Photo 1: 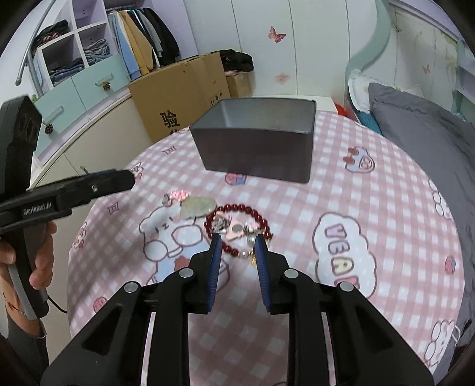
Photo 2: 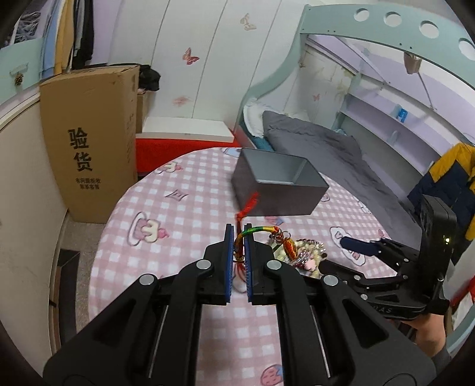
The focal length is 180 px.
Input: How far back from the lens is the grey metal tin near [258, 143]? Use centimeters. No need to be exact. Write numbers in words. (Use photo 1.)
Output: Eighteen centimetres
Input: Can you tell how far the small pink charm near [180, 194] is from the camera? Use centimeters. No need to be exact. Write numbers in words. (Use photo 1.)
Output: Twenty-two centimetres
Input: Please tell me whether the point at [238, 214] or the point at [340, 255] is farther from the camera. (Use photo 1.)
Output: The point at [238, 214]
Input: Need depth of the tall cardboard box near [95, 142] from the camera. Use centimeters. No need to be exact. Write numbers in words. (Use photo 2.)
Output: Fifty-eight centimetres
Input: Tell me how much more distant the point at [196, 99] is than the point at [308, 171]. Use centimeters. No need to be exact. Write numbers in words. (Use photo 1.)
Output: Fifty-five centimetres
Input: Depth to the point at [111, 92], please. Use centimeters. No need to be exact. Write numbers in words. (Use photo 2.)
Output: Forty-eight centimetres
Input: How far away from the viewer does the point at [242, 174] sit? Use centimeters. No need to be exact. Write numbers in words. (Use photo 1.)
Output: Twenty-three centimetres
